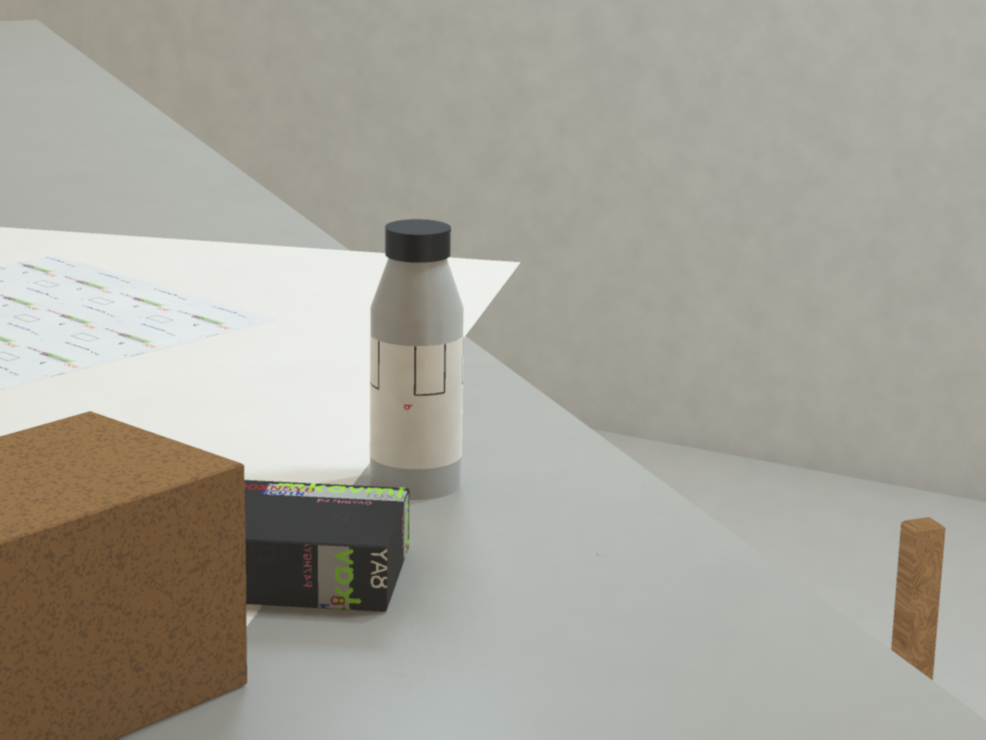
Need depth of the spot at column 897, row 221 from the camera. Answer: 359.1 centimeters.
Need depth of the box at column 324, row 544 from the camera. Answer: 91.0 centimeters.
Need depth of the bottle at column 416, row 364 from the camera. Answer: 102.2 centimeters.
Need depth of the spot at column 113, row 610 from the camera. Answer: 78.8 centimeters.
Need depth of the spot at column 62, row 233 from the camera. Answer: 151.6 centimeters.
